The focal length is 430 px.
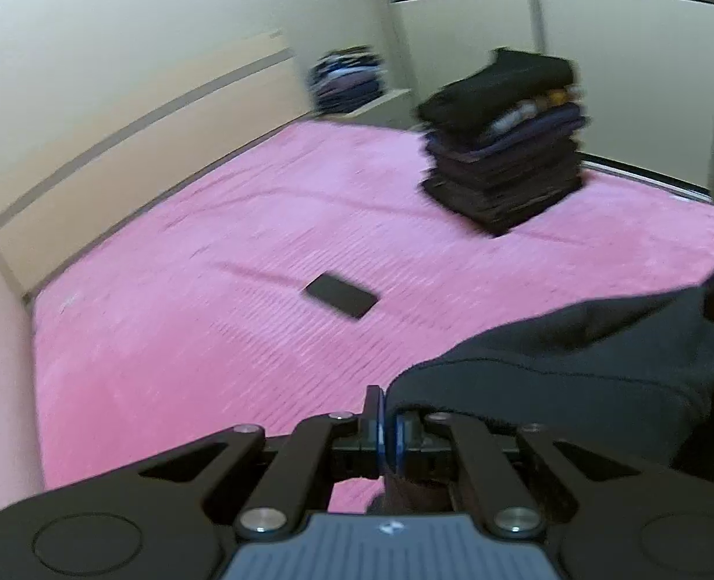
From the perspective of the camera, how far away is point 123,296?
113.9 cm

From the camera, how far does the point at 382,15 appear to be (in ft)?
7.242

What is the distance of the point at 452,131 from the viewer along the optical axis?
2.664 ft

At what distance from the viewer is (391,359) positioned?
2.283 ft

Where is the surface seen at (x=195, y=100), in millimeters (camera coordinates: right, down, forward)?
(-724, -829, 1682)

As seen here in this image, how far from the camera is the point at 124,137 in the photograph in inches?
59.97

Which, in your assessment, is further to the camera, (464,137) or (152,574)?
(464,137)

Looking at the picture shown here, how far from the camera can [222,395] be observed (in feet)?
2.427

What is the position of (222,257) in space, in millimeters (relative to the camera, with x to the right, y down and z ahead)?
(-362, -88, 1123)

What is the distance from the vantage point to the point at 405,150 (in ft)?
4.327

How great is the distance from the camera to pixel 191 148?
172.5 centimetres

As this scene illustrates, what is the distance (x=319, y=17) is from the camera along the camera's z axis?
1980 millimetres

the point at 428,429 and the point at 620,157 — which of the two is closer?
the point at 428,429

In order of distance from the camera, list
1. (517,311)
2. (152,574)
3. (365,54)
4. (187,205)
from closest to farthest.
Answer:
(152,574)
(517,311)
(187,205)
(365,54)

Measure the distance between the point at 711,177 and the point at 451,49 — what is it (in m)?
1.487

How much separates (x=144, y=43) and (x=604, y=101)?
6.735 ft

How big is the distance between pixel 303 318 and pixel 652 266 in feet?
2.226

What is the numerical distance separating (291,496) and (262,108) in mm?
2083

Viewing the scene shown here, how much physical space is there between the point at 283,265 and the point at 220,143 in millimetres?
1105

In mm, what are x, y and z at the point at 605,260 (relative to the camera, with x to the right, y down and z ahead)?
(465, -58, 717)

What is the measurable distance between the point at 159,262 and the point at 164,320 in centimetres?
32.8

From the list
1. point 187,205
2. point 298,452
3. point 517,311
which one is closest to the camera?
point 298,452

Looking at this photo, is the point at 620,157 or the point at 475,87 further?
the point at 620,157
